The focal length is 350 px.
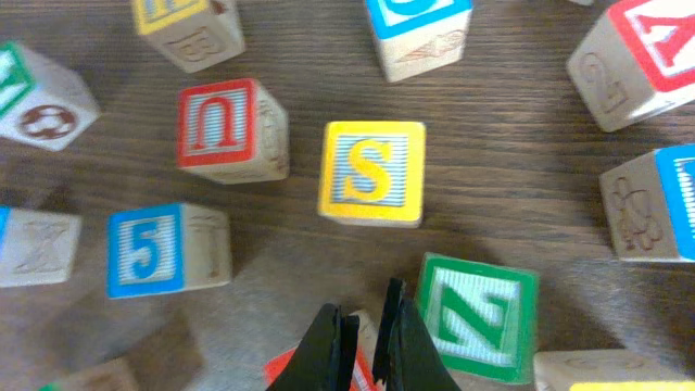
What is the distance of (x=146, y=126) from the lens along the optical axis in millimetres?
167

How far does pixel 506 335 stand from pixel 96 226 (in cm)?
17.5

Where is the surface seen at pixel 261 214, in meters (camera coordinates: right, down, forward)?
(-0.035, 0.008, 0.146)

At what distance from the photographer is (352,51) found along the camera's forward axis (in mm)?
151

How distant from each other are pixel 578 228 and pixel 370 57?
0.102 meters

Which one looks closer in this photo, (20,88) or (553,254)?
(553,254)

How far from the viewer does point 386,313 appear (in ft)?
0.286

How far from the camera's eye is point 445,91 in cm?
13.9

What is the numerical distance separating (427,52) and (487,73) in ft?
0.089

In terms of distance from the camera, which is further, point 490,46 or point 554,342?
point 490,46

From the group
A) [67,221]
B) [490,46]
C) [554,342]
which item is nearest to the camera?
[554,342]

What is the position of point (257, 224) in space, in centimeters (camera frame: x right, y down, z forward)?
(-3.6, 1.2, 14.6)

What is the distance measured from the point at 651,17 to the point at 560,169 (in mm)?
50

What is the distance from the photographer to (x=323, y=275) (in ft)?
0.448

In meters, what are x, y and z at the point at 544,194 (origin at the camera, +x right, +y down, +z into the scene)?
(0.072, 0.000, 0.125)

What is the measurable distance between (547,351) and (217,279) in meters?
0.120

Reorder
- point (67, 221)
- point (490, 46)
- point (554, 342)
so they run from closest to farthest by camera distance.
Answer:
point (554, 342) < point (490, 46) < point (67, 221)

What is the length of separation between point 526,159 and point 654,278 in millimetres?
55

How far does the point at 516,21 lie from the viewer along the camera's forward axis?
13.7 centimetres

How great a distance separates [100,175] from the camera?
0.550 feet

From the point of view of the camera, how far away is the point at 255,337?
0.454 ft

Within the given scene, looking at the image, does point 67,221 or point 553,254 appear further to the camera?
point 67,221

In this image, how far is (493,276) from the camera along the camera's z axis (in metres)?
0.097
